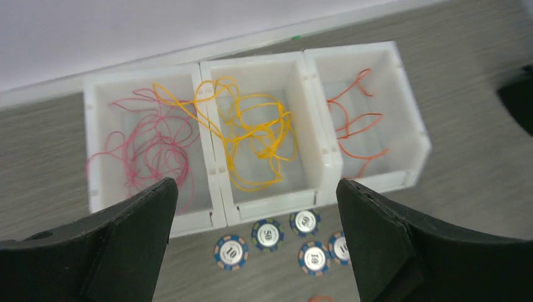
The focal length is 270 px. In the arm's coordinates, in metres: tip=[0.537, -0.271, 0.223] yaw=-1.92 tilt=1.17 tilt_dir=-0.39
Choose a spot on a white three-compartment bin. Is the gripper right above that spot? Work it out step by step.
White three-compartment bin: at (210, 163)
Spot straight below the gripper: (246, 210)
Gap right in the picture: about -0.039 m
Gap up in the picture: about 0.043 m
Picture right, in the arm's axes = (cos(yaw), sin(yaw)) = (cos(-1.92), sin(-1.92)) = (-0.342, -0.940)
Picture up, in the arm's axes = (-sin(yaw), cos(yaw)) = (0.940, -0.342)
Move = gap right * picture right + gap up * picture up = -0.039 * (-0.342, -0.940) + 0.043 * (0.940, -0.342) = (0.054, 0.022) m
New position = tip + move = (0.537, -0.271) + (0.054, 0.022) = (0.591, -0.249) m
Length of the move = sqrt(0.054^2 + 0.022^2) = 0.058 m
Lined up (within 0.02 m)? 0.058 >= 0.02, so no
